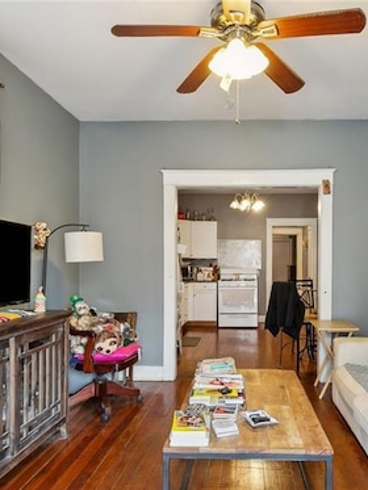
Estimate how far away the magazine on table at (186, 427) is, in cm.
168.8
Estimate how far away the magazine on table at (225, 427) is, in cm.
178.1
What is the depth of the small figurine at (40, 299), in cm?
278.1
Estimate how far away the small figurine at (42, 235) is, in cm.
333.8
